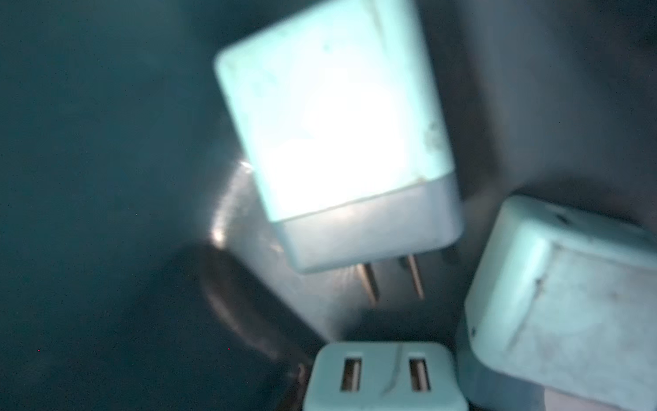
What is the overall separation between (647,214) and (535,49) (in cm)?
4.9

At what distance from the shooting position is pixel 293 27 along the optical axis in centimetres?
5.4

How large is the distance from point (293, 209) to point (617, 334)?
0.216 feet

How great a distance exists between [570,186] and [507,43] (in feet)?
0.121

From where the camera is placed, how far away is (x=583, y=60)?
2.39 inches

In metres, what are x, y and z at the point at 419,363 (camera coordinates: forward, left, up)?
(0.074, -0.024, -0.039)

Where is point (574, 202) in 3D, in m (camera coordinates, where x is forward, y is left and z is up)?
(0.069, -0.064, 0.001)

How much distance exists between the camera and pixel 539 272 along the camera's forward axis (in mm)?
49

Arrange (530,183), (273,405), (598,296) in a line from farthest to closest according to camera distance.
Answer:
1. (273,405)
2. (530,183)
3. (598,296)

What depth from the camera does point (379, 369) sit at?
0.074m

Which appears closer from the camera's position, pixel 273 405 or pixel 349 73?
pixel 349 73

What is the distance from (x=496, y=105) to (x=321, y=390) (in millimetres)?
77

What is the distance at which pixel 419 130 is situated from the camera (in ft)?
0.170

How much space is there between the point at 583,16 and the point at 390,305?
8.5 cm

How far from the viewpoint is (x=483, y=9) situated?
2.49 inches

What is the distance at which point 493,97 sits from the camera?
6.8 cm

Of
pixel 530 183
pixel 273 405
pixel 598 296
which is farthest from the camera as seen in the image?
pixel 273 405

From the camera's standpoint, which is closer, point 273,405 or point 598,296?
point 598,296

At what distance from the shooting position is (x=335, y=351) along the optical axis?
0.267 feet

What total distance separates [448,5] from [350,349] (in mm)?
83

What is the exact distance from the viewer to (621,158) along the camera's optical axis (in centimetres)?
6.4

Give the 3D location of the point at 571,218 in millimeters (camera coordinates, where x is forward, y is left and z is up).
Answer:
(56, -52, -2)
